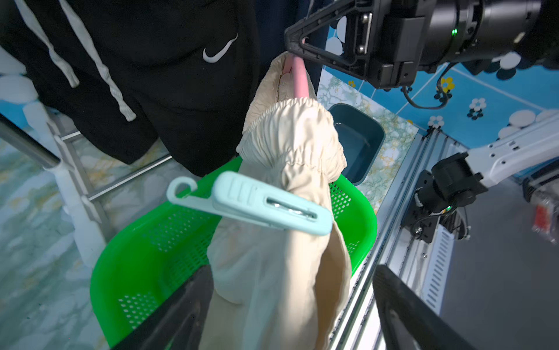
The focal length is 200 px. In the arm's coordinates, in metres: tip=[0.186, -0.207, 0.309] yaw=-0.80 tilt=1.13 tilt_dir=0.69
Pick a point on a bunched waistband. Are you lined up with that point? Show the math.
Bunched waistband: at (290, 145)
Where the gripper would land, going straight down: (289, 275)
Gap right in the picture ≈ -0.003 m
Gap up in the picture ≈ 0.057 m
Picture right, in the arm's axes = (cos(yaw), sin(yaw)) = (cos(-0.80), sin(-0.80)) = (0.697, -0.717)
Picture up, in the arm's axes = (-sin(yaw), cos(yaw)) = (0.717, 0.697)
Move = gap right · picture right + gap up · picture up = -0.003 · (0.697, -0.717) + 0.057 · (0.717, 0.697) = (0.039, 0.042) m
Goal = tip + move = (0.186, -0.207) + (0.039, 0.042) = (0.225, -0.165) m
Length of the move = √(0.039² + 0.042²) = 0.057 m
Lined up (within 0.02 m)? 0.057 ≥ 0.02, so no
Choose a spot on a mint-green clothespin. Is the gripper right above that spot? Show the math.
Mint-green clothespin: at (257, 203)
Where the gripper would land, going straight down: (289, 275)
Gap right in the picture ≈ -0.018 m
Gap up in the picture ≈ 0.022 m
Picture right, in the arm's axes = (cos(yaw), sin(yaw)) = (cos(-0.80), sin(-0.80)) = (0.697, -0.717)
Picture up, in the arm's axes = (-sin(yaw), cos(yaw)) = (0.717, 0.697)
Move = gap right · picture right + gap up · picture up = -0.018 · (0.697, -0.717) + 0.022 · (0.717, 0.697) = (0.003, 0.028) m
Goal = tip + move = (0.186, -0.207) + (0.003, 0.028) = (0.189, -0.179) m
Length of the move = √(0.003² + 0.028²) = 0.028 m
Lined up (within 0.02 m)? 0.028 ≥ 0.02, so no
